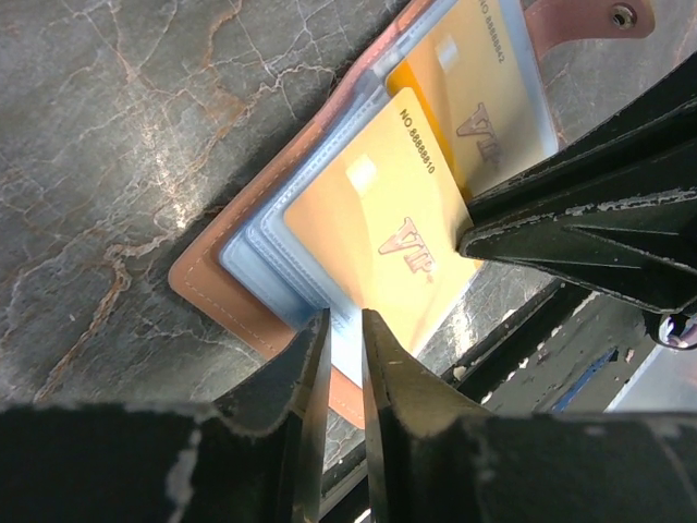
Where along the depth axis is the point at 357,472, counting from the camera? 20.7 cm.
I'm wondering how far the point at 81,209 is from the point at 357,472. Straight line: 15.9 cm.
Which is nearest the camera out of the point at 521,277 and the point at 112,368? The point at 112,368 is closer.
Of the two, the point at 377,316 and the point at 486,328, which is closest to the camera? The point at 377,316, by the look of it.
